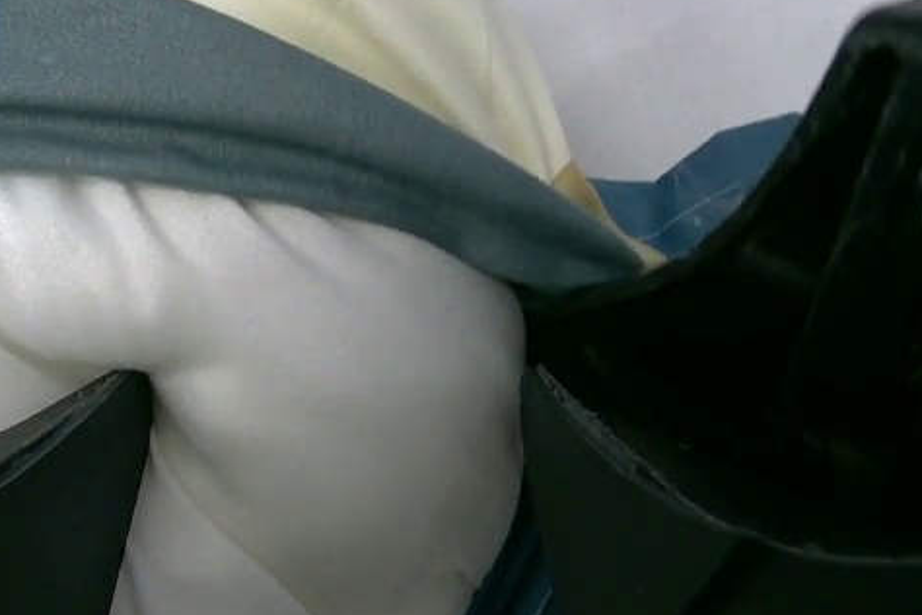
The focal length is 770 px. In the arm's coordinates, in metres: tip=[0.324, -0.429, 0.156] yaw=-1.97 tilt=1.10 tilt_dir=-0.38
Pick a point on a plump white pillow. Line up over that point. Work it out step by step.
Plump white pillow: pixel (35, 283)
Spot straight below the gripper: (333, 372)
Offset right in the image: about -0.046 m
Offset up in the image: about 0.011 m
Image right, in the arm's axes = (cos(yaw), sin(yaw)) = (cos(-1.97), sin(-1.97)) = (-0.389, -0.921)
Image up, in the arm's axes = (-sin(yaw), cos(yaw)) = (0.921, -0.389)
Move = offset right * image right + offset up * image up = -0.046 * (-0.389, -0.921) + 0.011 * (0.921, -0.389) = (0.028, 0.038) m
New position = tip + move = (0.324, -0.429) + (0.028, 0.038) = (0.352, -0.391) m
Distance to move = sqrt(0.028^2 + 0.038^2) = 0.047 m
Lined up to begin with (within 0.02 m)? 0.047 >= 0.02, so no
